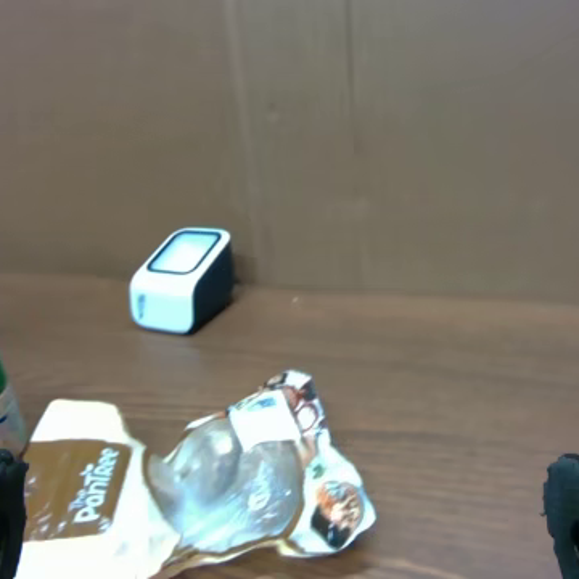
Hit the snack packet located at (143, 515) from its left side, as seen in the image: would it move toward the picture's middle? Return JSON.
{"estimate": "yes"}
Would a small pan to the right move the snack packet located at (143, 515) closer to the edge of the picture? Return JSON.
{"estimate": "yes"}
